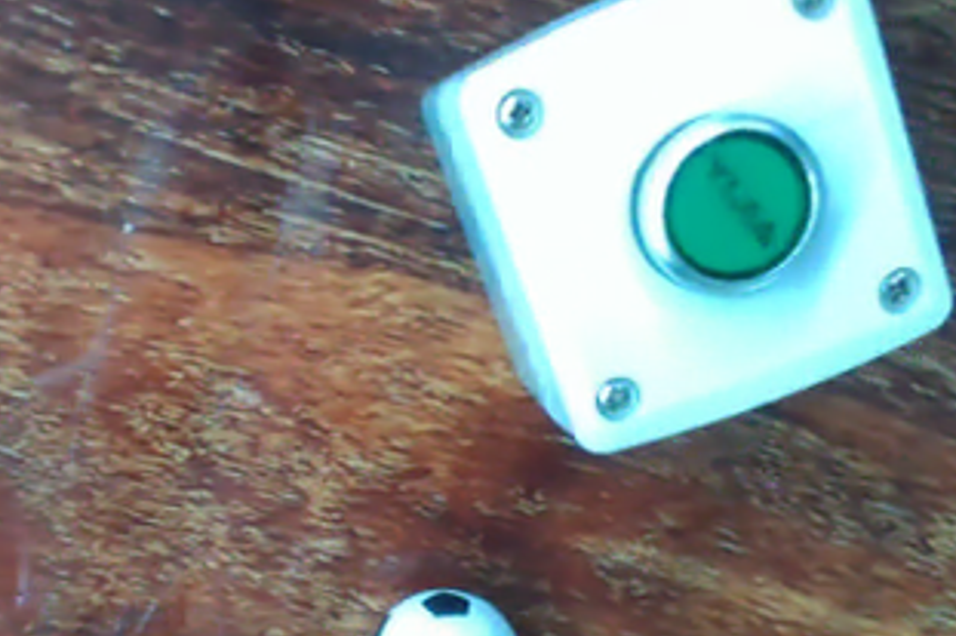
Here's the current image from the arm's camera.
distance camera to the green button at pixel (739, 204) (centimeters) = 22.6
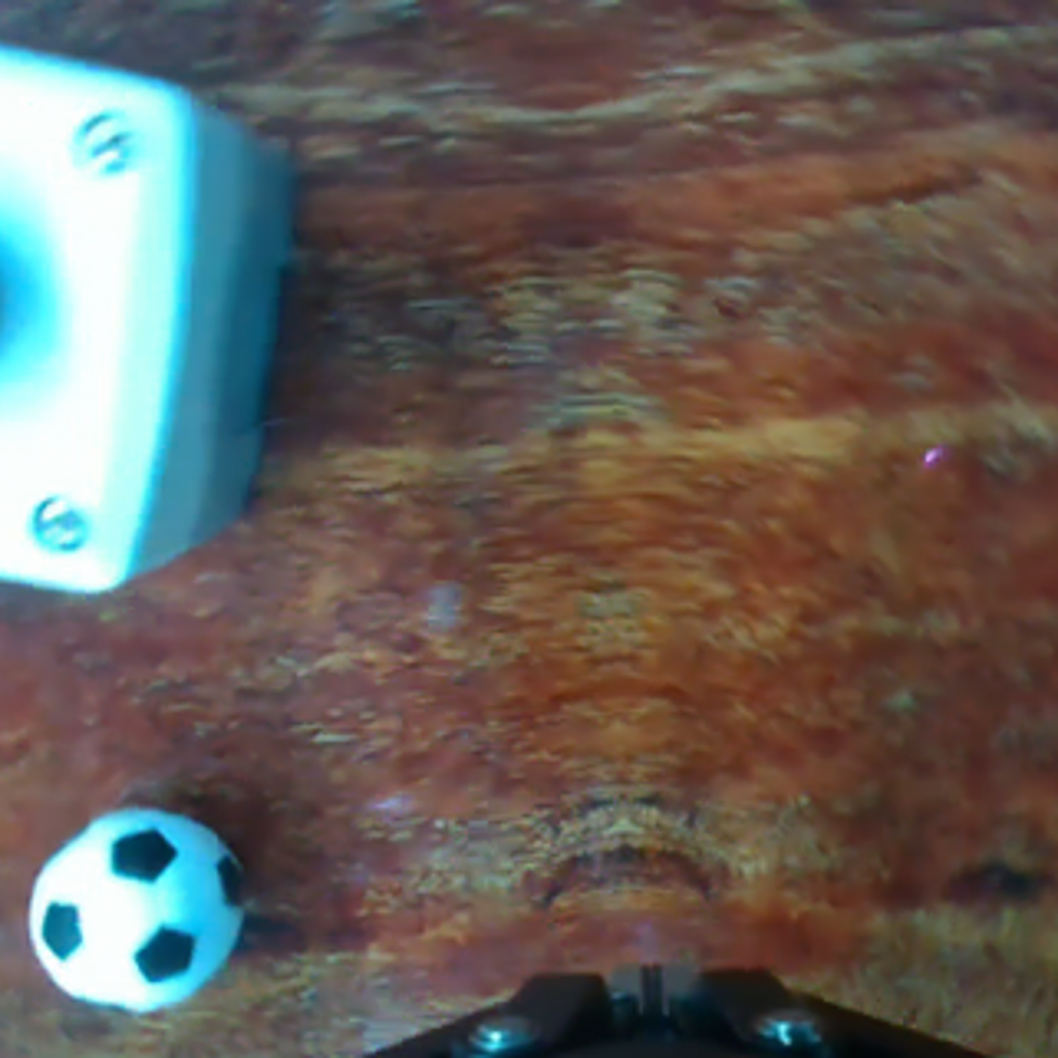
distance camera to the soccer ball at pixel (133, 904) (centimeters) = 25.4
